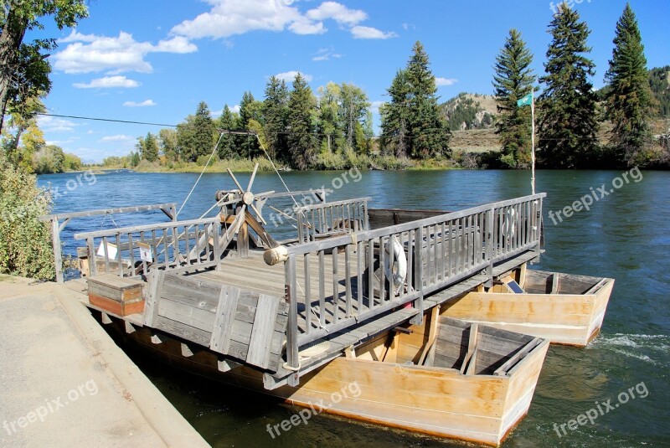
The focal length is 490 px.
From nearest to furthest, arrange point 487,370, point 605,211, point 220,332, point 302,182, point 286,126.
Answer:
point 220,332
point 487,370
point 605,211
point 302,182
point 286,126

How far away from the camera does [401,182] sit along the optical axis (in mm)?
47594

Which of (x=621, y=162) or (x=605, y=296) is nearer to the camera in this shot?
(x=605, y=296)

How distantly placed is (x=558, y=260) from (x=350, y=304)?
474 inches

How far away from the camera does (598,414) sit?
693 cm

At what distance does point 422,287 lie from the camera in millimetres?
6820

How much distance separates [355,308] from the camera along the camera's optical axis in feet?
20.6

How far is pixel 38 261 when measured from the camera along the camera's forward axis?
11016 millimetres

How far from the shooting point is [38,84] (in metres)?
15.8

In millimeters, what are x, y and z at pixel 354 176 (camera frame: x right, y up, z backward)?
(2412, 5851, -60656)

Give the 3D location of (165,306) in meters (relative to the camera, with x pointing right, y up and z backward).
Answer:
(-2.07, -1.00, -6.03)

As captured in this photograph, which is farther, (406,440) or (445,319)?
(445,319)

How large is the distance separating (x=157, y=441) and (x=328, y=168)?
69.7 meters

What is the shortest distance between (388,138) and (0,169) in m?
62.5

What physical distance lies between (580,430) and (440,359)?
200 cm

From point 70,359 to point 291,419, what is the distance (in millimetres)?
2800

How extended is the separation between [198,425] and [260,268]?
3022 millimetres

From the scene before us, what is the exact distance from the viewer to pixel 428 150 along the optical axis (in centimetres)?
7069

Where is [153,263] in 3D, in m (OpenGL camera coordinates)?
(-3.00, -0.65, -8.19)

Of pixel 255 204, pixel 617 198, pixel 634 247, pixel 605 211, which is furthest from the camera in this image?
pixel 617 198

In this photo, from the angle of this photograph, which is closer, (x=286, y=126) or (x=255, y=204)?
(x=255, y=204)

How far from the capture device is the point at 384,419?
6.02 metres

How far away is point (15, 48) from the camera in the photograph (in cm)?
1259
